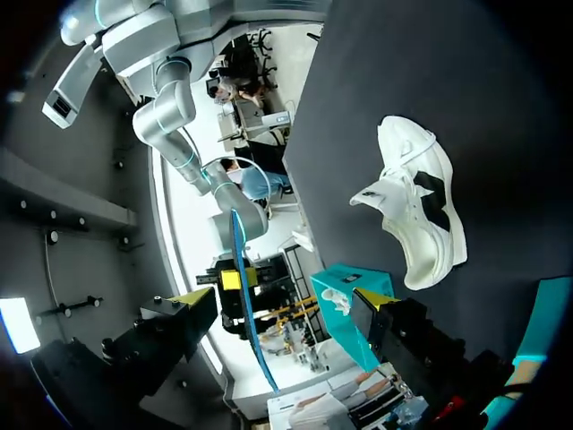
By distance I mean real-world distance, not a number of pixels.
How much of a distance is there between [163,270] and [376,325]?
3421 mm

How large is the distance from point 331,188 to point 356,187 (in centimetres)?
15.6

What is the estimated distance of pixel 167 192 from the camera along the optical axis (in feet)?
10.316

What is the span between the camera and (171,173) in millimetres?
3198

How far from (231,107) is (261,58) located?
1.241 meters

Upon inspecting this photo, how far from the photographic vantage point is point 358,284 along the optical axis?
471 millimetres

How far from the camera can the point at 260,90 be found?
3.025 m

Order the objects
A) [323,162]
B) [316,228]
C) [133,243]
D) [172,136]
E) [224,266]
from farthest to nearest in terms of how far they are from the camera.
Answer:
[133,243] → [316,228] → [323,162] → [172,136] → [224,266]

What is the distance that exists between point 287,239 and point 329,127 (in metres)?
2.895

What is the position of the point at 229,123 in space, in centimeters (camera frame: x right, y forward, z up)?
(-112.2, 339.5, 196.6)

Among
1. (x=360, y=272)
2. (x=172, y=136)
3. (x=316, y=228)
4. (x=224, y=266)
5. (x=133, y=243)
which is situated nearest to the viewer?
(x=224, y=266)

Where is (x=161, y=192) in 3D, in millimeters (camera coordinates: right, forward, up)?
(-2229, 2886, 496)

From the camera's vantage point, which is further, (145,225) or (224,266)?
(145,225)

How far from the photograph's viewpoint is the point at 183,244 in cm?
306.3

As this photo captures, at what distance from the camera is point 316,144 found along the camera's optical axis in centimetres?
63.7

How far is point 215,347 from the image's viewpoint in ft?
9.404

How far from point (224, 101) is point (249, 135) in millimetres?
1376

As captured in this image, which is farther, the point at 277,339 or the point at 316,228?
the point at 277,339

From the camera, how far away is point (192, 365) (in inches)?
93.55

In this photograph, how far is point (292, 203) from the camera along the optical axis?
118.10 inches

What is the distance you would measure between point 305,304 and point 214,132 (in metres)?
3.682

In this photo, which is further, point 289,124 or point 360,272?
point 289,124

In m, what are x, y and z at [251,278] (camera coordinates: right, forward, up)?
(-0.046, 0.249, -0.080)
